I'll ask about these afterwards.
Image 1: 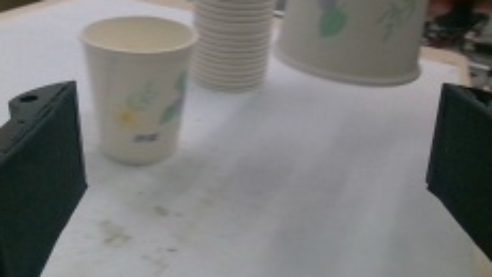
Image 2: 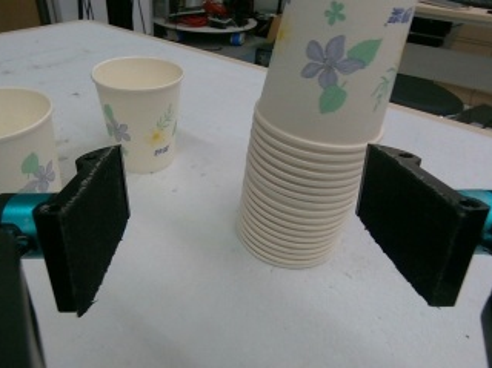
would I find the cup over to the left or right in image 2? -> left
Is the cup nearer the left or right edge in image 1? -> left
